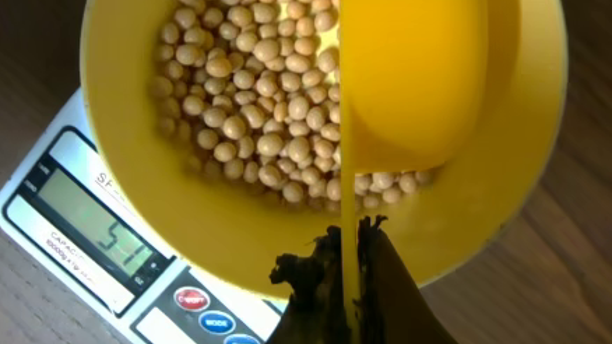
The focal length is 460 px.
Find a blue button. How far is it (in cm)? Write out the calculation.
Pixel: (214, 320)
Edges: (199, 322), (234, 322)
Size in the image = 234 - 199 = 35 px
True size ≈ 1.5 cm
Distance from the camera = focal length · true size / size in the image = 460 · 1.5 / 35 = 19.7 cm
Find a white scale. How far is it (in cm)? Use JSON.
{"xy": [186, 318], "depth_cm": 19.5}
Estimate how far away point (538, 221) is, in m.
0.198
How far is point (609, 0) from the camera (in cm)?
18.7
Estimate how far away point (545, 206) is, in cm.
19.7
